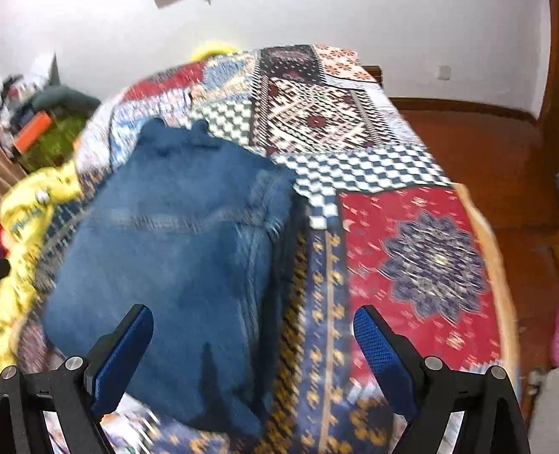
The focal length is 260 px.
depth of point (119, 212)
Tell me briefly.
Somewhere near 0.225 m.
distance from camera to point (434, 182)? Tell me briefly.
Somewhere near 0.287 m.
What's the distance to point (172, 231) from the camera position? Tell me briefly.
0.209 m or so.
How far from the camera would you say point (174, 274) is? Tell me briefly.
Point (174, 274) sits about 0.187 m away.
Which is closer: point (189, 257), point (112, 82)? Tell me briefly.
Point (189, 257), it seems.
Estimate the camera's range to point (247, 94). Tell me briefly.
Close to 0.440 m.
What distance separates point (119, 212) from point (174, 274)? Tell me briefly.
Somewhere around 0.101 m.
